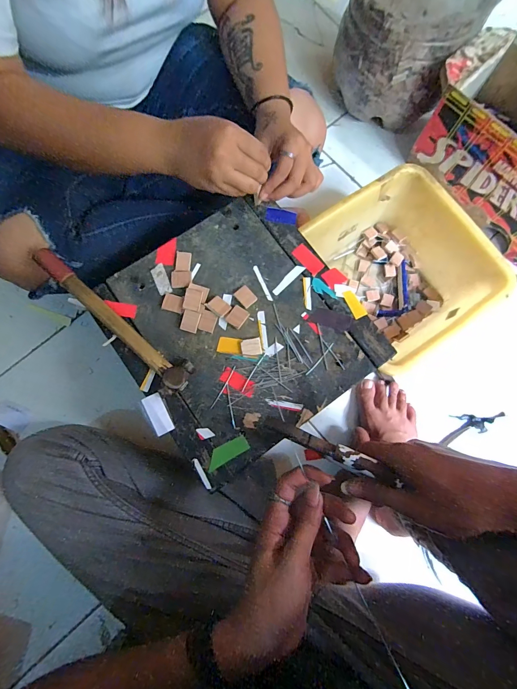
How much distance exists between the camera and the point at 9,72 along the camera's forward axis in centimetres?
34.9

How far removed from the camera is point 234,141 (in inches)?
12.47

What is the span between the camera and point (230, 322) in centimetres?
39.3

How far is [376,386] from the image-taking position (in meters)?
0.576

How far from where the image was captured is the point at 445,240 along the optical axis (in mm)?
569

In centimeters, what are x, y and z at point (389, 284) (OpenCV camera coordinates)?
(24.4, -11.2, 61.1)

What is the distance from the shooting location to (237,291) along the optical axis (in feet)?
1.313

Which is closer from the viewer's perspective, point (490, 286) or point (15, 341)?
point (490, 286)

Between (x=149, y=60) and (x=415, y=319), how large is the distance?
589mm

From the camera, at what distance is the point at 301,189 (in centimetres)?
41.0

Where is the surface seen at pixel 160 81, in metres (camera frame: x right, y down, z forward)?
(-0.157, -0.420, 0.526)

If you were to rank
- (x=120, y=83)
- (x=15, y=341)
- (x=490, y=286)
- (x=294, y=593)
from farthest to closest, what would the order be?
1. (x=15, y=341)
2. (x=490, y=286)
3. (x=120, y=83)
4. (x=294, y=593)

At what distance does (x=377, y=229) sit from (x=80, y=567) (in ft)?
2.274

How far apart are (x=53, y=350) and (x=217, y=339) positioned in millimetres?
376

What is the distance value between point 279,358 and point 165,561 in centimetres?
29.5

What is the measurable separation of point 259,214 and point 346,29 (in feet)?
1.430

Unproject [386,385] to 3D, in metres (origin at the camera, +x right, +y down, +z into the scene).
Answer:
(0.222, 0.070, 0.571)

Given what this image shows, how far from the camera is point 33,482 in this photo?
1.333ft

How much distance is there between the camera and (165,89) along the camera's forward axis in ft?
1.762

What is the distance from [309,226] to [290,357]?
231 millimetres

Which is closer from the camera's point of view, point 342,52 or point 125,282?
point 125,282

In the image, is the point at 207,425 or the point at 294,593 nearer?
the point at 294,593

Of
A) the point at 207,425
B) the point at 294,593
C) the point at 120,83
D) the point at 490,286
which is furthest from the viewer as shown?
the point at 490,286
